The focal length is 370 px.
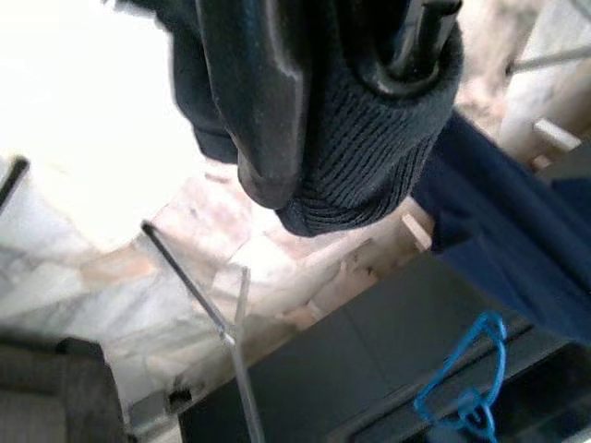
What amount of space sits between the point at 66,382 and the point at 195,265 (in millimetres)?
455

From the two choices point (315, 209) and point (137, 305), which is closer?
point (315, 209)

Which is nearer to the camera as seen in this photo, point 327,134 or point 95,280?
point 327,134

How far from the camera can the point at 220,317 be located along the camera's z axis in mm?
925

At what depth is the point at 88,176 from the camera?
0.804 metres

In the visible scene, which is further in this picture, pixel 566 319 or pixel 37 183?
pixel 37 183

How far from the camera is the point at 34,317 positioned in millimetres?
1009

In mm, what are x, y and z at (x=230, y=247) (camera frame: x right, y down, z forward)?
(-199, 67, 1129)

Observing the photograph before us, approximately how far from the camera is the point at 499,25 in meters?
0.941

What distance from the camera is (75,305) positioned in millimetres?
1037

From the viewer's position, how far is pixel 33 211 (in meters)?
0.812

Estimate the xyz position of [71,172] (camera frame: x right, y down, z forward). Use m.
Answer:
(-0.477, -0.114, 0.784)

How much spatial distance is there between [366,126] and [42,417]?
1102mm

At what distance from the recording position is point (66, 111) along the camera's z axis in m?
0.697

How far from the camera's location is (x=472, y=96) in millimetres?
1084

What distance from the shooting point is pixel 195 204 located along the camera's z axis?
3.154ft

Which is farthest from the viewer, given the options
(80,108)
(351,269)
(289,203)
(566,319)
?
(351,269)

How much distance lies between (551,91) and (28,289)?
1670mm

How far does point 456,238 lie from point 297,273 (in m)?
0.909

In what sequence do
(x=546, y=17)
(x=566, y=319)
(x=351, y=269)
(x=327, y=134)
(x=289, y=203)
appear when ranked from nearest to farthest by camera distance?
(x=327, y=134), (x=289, y=203), (x=566, y=319), (x=546, y=17), (x=351, y=269)

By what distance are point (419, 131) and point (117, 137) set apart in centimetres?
82.5

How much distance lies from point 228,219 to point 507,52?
0.898 m

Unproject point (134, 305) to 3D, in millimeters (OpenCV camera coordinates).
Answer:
(-498, 248, 1138)
